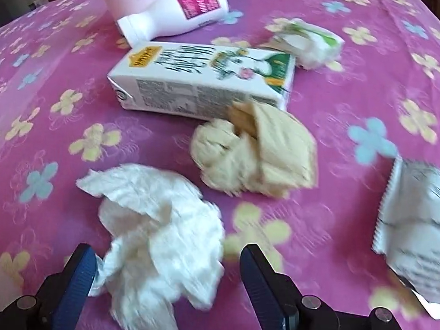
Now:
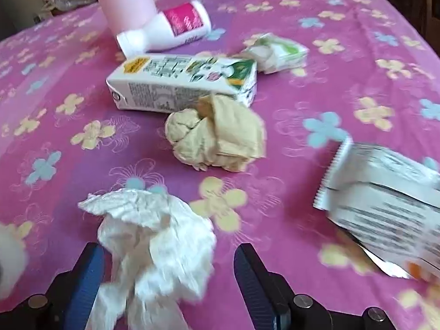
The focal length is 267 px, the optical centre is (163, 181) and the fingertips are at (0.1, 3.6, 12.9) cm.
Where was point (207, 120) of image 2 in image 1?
[247, 138]
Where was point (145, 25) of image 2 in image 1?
[150, 7]
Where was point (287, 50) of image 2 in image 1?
[326, 41]
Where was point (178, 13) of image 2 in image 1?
out of view
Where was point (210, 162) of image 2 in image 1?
[248, 188]
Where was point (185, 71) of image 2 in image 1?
[209, 65]
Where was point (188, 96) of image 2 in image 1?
[215, 98]
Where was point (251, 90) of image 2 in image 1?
[288, 90]
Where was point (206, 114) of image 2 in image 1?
[245, 128]
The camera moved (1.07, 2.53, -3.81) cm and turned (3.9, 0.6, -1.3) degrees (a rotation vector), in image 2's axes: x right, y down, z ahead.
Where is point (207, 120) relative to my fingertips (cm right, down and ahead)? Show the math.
In image 1: (247, 138)
Lens distortion: small
Without the rotation = (247, 138) rotated by (-3.9, -0.6, 1.3) degrees = (244, 158)
Parallax in y = 158 - 120 = 38 px
Pixels from centre = 158 - 181 = -23 px
Depth = (focal length × move down - pixels from centre × move ahead) / parallax = (267 × 2.53 - (-23) × (-3.81)) / 38 = (675.51 - 87.63) / 38 = 587.88 / 38 = 15.5 cm
Right of the camera = (x - centre x) × depth / focal length = (207 - 163) × 15.5 / 267 = 2.6 cm
Down from the camera = (y - centre y) × depth / focal length = (120 - 181) × 15.5 / 267 = -3.5 cm
Offset = (right, down, depth) - fingertips = (2.6, -3.5, 15.5) - (0.1, 3.6, 12.9) = (2.5, -7.1, 2.6) cm
Between the fingers? no
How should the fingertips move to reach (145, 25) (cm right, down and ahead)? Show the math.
In image 1: (150, 7)
Lens distortion: too large to triangulate
Estimated depth ≈ 27.6 cm
Right of the camera ≈ -2.2 cm
Down from the camera ≈ -18.4 cm
Offset = (right, down, depth) - fingertips = (-2.2, -18.4, 27.6) - (0.1, 3.6, 12.9) = (-2.3, -22.0, 14.7) cm
Between the fingers? no
